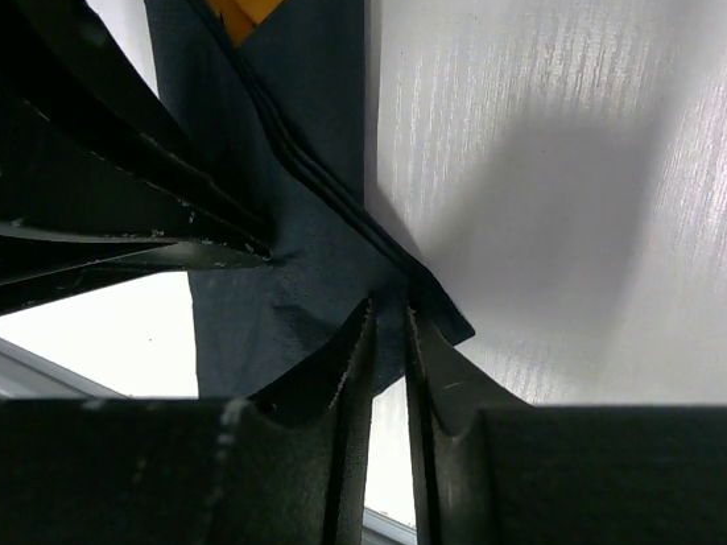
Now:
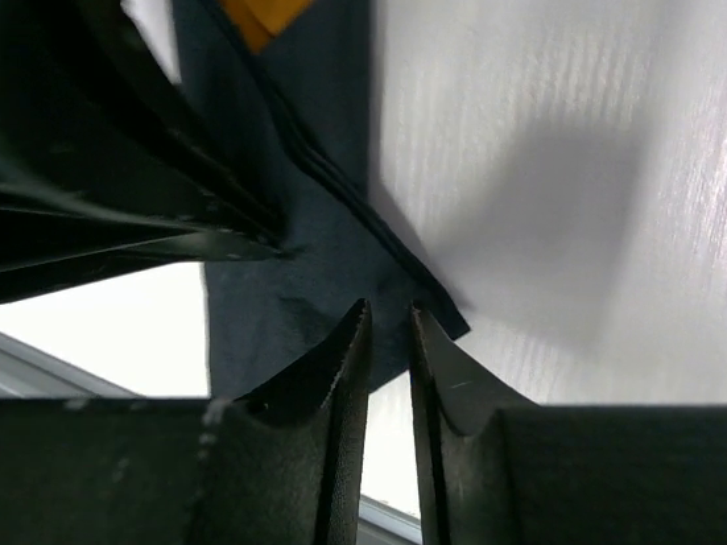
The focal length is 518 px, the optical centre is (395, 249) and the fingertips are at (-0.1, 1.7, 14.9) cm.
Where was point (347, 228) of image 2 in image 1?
[340, 234]
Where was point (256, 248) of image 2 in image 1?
[244, 257]
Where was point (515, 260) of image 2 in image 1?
[520, 265]
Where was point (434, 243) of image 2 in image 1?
[432, 248]
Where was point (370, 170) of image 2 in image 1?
[365, 173]
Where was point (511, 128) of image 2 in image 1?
[517, 127]
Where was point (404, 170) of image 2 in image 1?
[402, 173]
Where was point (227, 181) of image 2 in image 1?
[209, 188]
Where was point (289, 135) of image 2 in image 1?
[277, 134]
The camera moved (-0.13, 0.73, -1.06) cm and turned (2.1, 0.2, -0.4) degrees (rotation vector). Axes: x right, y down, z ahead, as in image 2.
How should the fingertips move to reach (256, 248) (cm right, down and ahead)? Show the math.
Same point in image 1: (244, 257)
Lens distortion: small
Corrected for the turn = (244, 257) rotated by (-2.1, -0.2, 0.4) degrees = (242, 275)
Shift in y = 275 − 248 = 27 px
Pixels from centre = 275 − 249 = 26 px
Depth = (focal length × move down − pixels from centre × move ahead) / shift = (518 × 0.73 − 26 × (-1.06)) / 27 = (378.14 − (-27.56)) / 27 = 405.7 / 27 = 15.0 cm
Right of the camera = (x − centre x) × depth / focal length = (256 − 395) × 15.0 / 518 = -4.0 cm
Down from the camera = (y − centre y) × depth / focal length = (248 − 249) × 15.0 / 518 = 0.0 cm
From the fingertips = (right, down, depth) − fingertips = (-4.0, 0.0, 15.0) − (-0.1, 1.7, 14.9) = (-3.9, -1.7, 0.1) cm
Between the fingers? maybe
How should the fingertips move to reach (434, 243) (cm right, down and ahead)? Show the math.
Same point in image 1: (432, 248)
Lens distortion: small
Corrected for the turn = (432, 248) rotated by (-2.1, -0.2, 0.4) degrees = (430, 267)
Shift in y = 267 − 243 = 24 px
Pixels from centre = 267 − 249 = 18 px
Depth = (focal length × move down − pixels from centre × move ahead) / shift = (518 × 0.73 − 18 × (-1.06)) / 24 = (378.14 − (-19.08)) / 24 = 397.22 / 24 = 16.6 cm
Right of the camera = (x − centre x) × depth / focal length = (434 − 395) × 16.6 / 518 = 1.2 cm
Down from the camera = (y − centre y) × depth / focal length = (243 − 249) × 16.6 / 518 = -0.2 cm
From the fingertips = (right, down, depth) − fingertips = (1.2, -0.2, 16.6) − (-0.1, 1.7, 14.9) = (1.3, -1.9, 1.7) cm
Between the fingers? no
